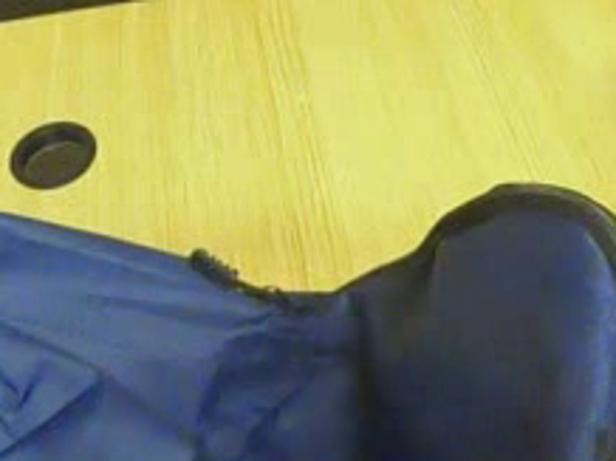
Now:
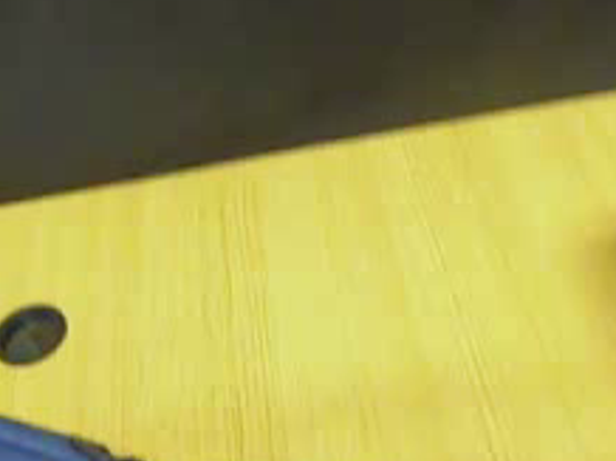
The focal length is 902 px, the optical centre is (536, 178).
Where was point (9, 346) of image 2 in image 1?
[31, 167]
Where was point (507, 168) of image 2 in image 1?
[548, 10]
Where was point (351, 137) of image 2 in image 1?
out of view
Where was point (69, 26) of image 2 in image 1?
out of view
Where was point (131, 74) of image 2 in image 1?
out of view
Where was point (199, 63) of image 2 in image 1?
out of view
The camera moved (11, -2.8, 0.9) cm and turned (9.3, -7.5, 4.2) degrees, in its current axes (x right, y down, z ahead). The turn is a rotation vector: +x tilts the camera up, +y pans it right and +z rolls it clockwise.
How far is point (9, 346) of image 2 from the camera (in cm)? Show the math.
In image 1: (31, 167)
Lens distortion: too large to triangulate
Estimated depth ≈ 52.1 cm
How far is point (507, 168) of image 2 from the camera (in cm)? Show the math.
In image 1: (548, 10)
Lens distortion: too large to triangulate
Estimated depth ≈ 65.2 cm
